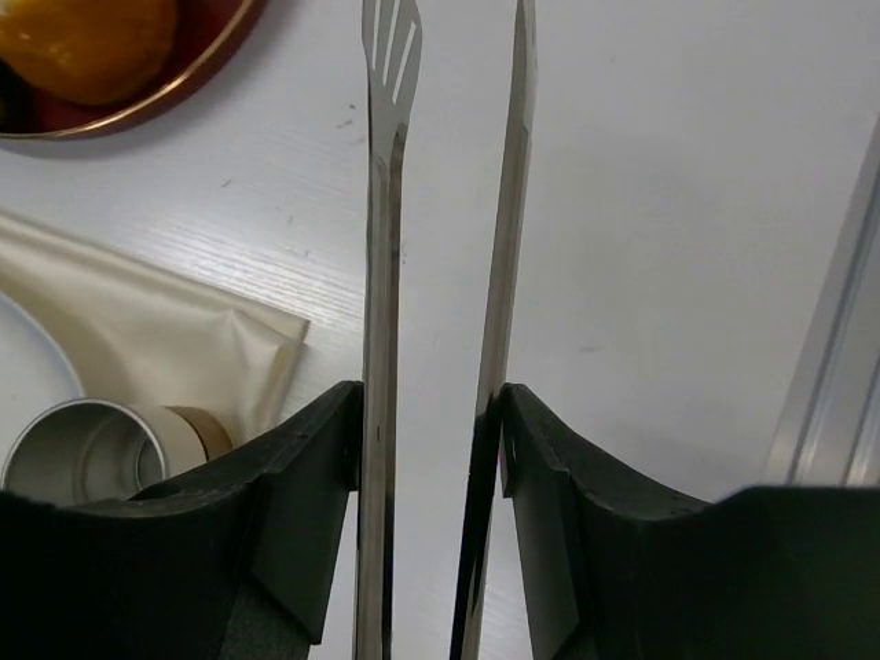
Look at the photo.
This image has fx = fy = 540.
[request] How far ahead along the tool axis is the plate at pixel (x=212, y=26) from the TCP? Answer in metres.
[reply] About 0.272 metres
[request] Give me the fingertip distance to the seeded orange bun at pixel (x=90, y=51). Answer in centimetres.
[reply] About 29.0 centimetres
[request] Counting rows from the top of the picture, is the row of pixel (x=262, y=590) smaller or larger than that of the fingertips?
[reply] Larger
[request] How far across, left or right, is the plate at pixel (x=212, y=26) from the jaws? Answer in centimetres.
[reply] Left by 14.4 centimetres
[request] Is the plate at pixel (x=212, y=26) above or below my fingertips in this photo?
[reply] Above
